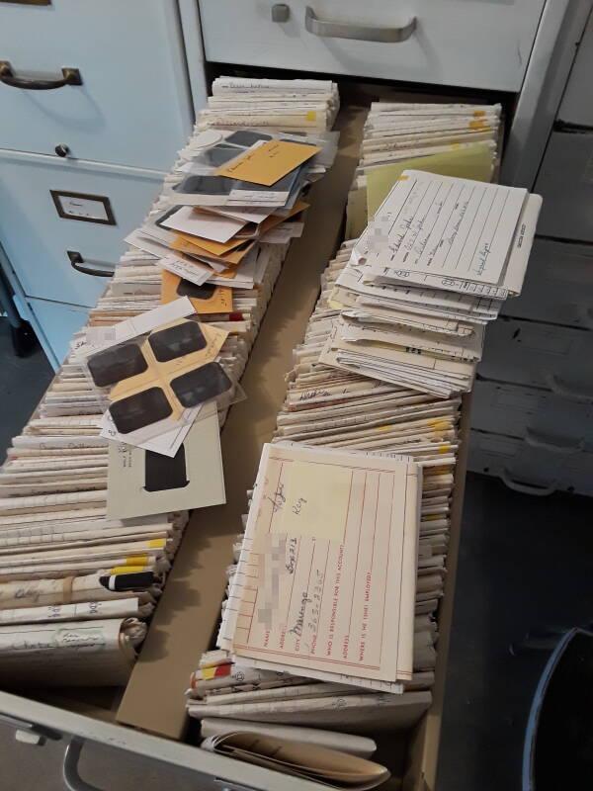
sensor-to-drawer pull handle seen at (x=357, y=30) distance ... 795mm
the stack of index cards seen at (x=431, y=281) camera distance ... 665mm
point (x=148, y=100) depth from viewpoint ... 957mm
closer to camera (the manila envelope seen at (x=268, y=162) vs the white paper slip seen at (x=328, y=565)) ... The white paper slip
sensor-to-index card seen at (x=447, y=227) distance ... 705mm
deeper object, point (x=473, y=52) vs point (x=401, y=373) ... Point (x=473, y=52)
camera depth of point (x=194, y=646) ... 603mm
